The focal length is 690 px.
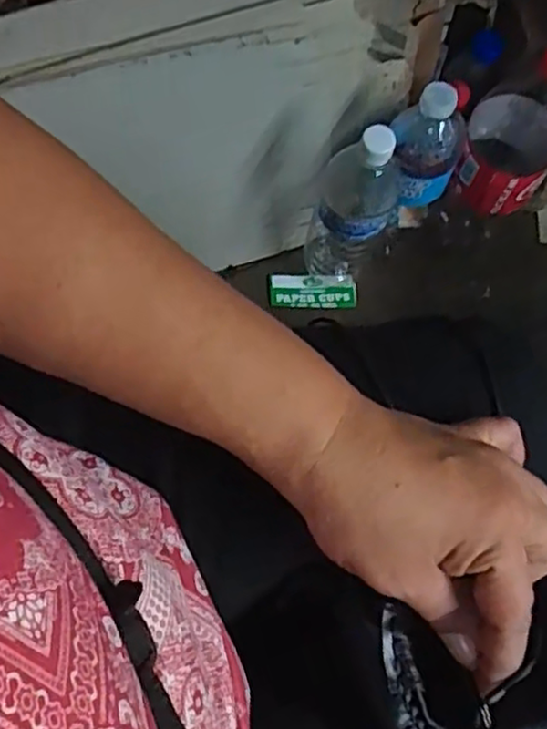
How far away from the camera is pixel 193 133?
690mm

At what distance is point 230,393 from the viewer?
24.7cm

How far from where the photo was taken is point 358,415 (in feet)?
0.865

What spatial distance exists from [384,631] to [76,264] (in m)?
0.192

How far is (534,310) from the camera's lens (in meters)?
0.842

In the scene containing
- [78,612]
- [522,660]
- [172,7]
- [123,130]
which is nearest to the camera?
[78,612]

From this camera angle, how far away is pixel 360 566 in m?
0.257

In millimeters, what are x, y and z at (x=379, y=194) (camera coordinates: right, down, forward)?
(105, -168, 685)

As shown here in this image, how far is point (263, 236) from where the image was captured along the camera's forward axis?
2.718 ft

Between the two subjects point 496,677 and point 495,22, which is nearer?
point 496,677

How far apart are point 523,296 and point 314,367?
0.663 meters

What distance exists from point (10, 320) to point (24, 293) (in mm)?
12

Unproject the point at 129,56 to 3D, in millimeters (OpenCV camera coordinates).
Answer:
(-129, -274, 616)

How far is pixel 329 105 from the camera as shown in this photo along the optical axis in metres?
0.712

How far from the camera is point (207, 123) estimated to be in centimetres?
68.5

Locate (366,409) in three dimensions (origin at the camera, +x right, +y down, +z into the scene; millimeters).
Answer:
(36, 18, 268)

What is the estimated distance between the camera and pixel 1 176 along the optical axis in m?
0.225

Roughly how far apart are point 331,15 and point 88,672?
626 mm

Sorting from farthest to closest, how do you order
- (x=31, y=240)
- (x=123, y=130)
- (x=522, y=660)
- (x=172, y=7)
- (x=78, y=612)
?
(x=123, y=130) → (x=172, y=7) → (x=522, y=660) → (x=31, y=240) → (x=78, y=612)

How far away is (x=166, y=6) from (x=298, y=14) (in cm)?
12.2

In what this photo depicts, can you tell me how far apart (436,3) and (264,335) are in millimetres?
587

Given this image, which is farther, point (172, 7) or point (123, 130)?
point (123, 130)
